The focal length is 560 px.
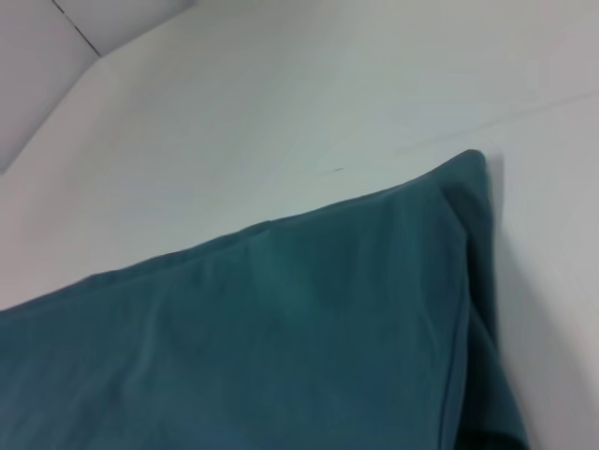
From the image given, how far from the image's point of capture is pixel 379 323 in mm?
294

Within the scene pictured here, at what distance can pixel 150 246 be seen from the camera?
507mm

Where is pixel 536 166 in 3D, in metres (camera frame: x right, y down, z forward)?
(0.131, -0.035, 0.323)

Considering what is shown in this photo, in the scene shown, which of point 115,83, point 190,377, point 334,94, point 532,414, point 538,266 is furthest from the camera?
point 115,83

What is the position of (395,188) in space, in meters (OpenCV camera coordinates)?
(0.059, -0.025, 0.367)

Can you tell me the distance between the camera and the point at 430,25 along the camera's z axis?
1.657 feet

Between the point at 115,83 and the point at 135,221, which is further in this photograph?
the point at 115,83

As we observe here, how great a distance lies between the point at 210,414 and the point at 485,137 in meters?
0.237

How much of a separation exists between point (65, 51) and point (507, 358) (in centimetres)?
110.2

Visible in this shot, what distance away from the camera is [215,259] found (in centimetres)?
41.9

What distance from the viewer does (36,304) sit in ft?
1.749

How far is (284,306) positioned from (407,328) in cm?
8.6

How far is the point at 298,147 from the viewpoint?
48.5cm

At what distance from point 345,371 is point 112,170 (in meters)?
0.496

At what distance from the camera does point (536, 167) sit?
0.322m

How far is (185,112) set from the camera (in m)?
0.690

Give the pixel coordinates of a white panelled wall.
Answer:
(56, 66)

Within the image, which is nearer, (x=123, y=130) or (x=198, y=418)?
(x=198, y=418)
